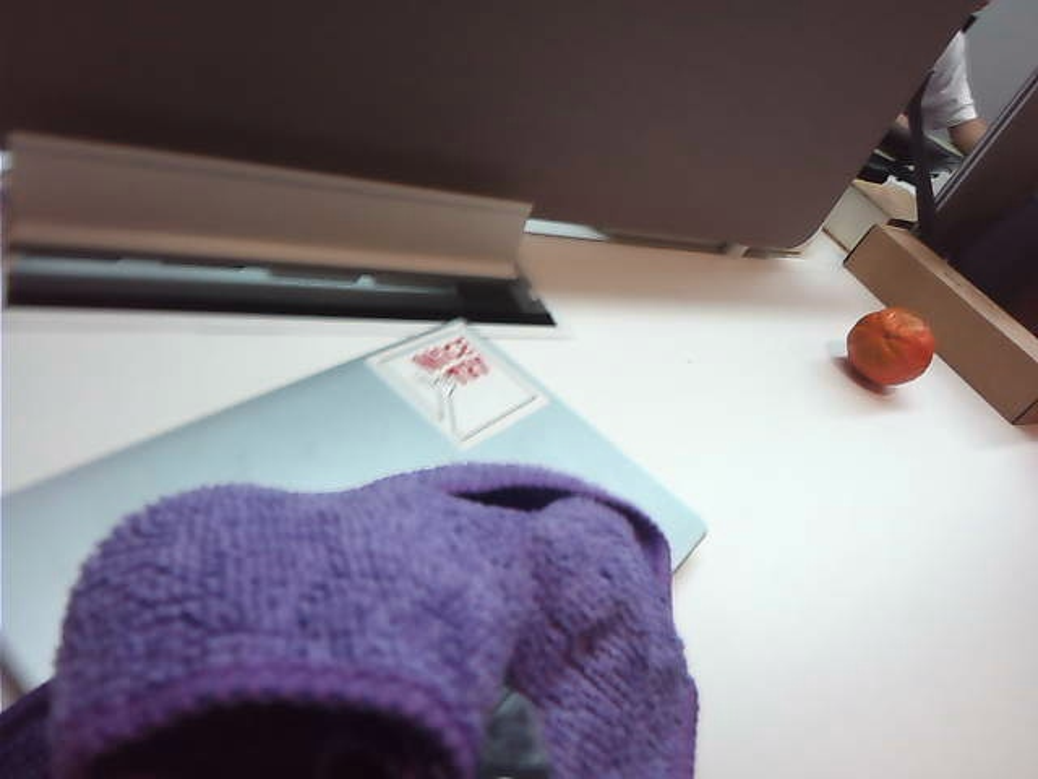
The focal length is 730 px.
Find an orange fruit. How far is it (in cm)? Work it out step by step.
Position in the image: (891, 344)
Opposite edges: (857, 380), (919, 319)
Span in pixels = √((919 - 857)² + (380 - 319)²) = 87 px
Actual span ≈ 8.3 cm
Depth = focal length · actual span / span in pixels = 730 · 8.3 / 87 = 69.6 cm
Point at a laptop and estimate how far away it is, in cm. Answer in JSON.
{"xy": [310, 447], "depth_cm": 39.1}
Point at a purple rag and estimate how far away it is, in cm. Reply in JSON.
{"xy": [375, 635], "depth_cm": 9.0}
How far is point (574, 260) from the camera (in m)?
0.71
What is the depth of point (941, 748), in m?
0.43
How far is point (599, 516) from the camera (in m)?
0.12
